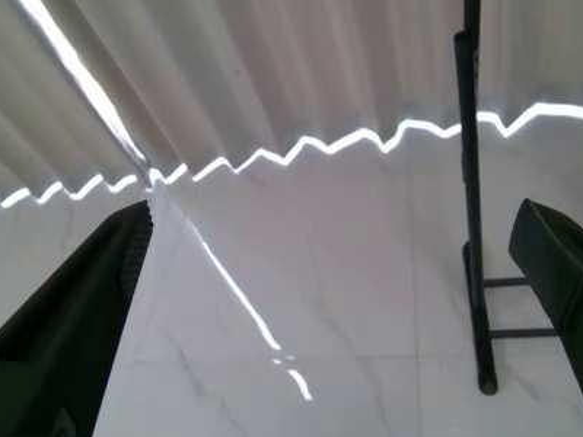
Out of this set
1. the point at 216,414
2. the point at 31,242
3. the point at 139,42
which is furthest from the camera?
the point at 31,242

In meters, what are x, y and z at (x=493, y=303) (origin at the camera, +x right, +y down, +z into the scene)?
(0.490, 0.209, 1.145)

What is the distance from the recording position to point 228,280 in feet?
4.694

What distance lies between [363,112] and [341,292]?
63.1 centimetres

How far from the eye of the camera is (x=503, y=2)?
1254mm

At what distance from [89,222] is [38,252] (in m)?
0.222

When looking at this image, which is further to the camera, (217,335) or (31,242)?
(31,242)

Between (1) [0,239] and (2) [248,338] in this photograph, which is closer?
(2) [248,338]

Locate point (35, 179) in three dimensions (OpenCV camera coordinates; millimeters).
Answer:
(-1036, -155, 1920)

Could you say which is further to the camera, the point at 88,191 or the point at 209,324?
the point at 88,191

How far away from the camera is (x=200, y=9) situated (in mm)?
1335

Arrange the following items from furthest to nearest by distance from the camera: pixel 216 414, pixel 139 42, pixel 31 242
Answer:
pixel 31 242
pixel 139 42
pixel 216 414

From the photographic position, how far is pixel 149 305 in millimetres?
1455

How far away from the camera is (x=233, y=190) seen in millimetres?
1678

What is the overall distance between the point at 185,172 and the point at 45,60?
1.909ft

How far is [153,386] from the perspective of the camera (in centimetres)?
126.8

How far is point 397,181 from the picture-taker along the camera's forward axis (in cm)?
149.2

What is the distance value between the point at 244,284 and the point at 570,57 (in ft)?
3.803

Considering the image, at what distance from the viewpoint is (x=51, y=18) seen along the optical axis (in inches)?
53.52

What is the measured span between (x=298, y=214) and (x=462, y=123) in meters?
0.832

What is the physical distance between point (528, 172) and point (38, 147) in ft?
5.532

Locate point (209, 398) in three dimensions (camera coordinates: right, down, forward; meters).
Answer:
(-0.211, 0.461, 1.199)

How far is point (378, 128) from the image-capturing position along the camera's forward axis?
1.587 m
